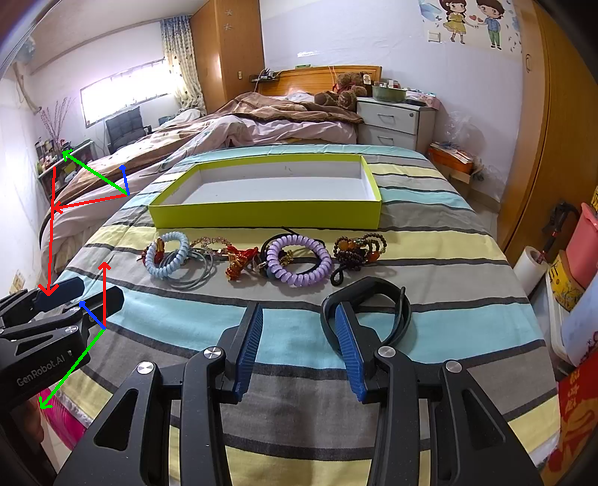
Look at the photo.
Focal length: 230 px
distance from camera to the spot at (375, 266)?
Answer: 7.6 in.
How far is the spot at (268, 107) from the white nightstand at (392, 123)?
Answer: 29.7 in.
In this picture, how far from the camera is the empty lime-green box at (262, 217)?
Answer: 9.4 in.
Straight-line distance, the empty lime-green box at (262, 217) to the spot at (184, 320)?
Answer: 5.1 in.
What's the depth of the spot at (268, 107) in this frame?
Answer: 48.1 in.
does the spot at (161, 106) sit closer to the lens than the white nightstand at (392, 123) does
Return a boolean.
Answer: False
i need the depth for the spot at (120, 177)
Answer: 25.8 in.
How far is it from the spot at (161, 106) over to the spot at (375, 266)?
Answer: 124.8 in.
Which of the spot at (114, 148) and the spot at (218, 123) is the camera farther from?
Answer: The spot at (114, 148).
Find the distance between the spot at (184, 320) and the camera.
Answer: 6.3 in.
